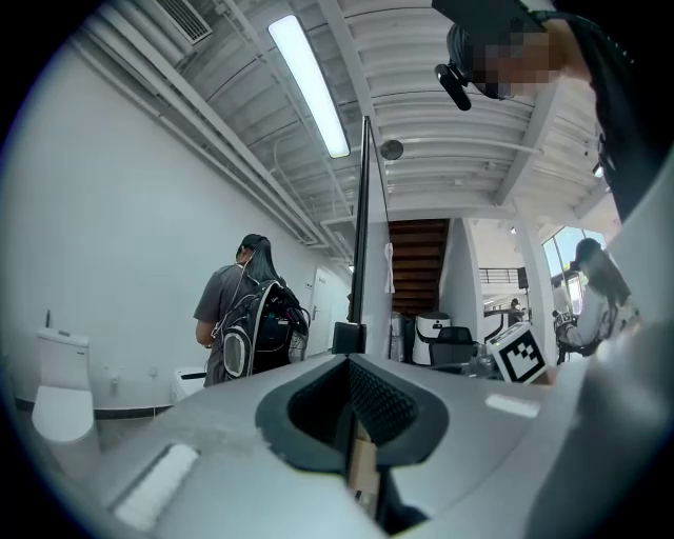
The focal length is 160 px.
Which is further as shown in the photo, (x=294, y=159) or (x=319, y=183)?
(x=319, y=183)

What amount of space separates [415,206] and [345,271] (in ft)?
8.975

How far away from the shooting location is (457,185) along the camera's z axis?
1678mm

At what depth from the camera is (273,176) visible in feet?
6.380

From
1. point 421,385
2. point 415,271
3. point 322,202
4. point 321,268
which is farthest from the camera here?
point 321,268

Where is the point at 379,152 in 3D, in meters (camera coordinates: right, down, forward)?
(0.397, -1.169, 1.327)

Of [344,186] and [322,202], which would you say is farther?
[322,202]

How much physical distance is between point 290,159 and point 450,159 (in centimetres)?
194.9

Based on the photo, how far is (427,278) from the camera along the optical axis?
2.966 meters

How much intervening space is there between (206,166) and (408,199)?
2.683 metres

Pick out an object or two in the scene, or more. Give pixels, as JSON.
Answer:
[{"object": "backpack", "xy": [243, 315]}]

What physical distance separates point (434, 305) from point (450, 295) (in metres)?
0.838

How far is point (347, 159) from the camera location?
1672 mm

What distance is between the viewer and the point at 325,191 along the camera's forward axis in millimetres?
2234

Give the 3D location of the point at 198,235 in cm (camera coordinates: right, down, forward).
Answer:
(-159.7, -40.4, 143.9)

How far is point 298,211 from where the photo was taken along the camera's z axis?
7.289ft

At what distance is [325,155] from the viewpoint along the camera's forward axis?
1.565m

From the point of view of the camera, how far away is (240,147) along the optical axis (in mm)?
1251
